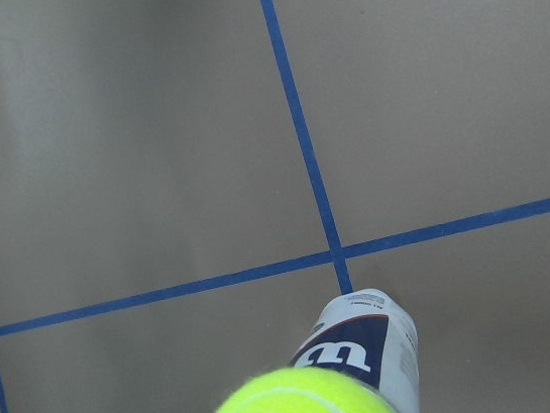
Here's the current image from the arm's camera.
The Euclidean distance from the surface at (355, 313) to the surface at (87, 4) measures 0.399 m.
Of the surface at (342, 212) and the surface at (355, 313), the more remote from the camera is the surface at (342, 212).
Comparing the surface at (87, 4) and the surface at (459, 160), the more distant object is the surface at (87, 4).
